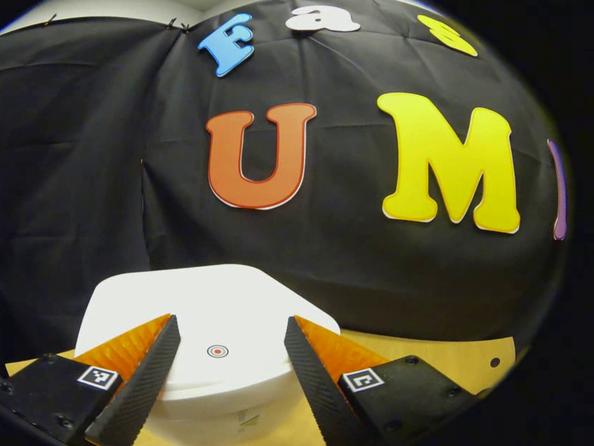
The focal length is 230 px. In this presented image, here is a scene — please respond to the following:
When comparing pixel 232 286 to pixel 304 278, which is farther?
pixel 304 278

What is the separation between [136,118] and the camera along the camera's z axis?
1.869ft

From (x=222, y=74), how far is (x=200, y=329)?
72.9 centimetres

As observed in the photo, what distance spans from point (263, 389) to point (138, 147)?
826mm

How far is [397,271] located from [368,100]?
0.401 m

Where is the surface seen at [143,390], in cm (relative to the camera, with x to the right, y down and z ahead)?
(-5.9, 8.2, 5.4)

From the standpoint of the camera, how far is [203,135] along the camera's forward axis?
554 mm

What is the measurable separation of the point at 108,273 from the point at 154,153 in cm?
50.3

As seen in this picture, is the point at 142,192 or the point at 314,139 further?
the point at 142,192

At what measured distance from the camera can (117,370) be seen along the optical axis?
0.179ft

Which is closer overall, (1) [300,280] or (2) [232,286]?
(2) [232,286]

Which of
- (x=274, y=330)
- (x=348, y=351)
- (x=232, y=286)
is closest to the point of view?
(x=348, y=351)

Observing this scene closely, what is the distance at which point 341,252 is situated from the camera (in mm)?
465

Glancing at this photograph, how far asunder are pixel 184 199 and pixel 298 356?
0.599 meters

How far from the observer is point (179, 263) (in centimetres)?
63.8

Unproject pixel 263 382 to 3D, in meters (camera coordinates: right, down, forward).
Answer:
(-0.014, 0.115, 0.111)

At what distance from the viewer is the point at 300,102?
462 mm

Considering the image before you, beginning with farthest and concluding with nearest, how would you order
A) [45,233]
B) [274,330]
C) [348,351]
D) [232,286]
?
[45,233]
[232,286]
[274,330]
[348,351]

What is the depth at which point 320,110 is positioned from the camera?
0.448m

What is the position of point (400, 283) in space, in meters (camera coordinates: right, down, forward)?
(0.225, 0.136, 0.428)

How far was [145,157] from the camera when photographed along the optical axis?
0.626 m

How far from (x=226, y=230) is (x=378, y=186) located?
0.378 meters

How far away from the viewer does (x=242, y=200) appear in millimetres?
528
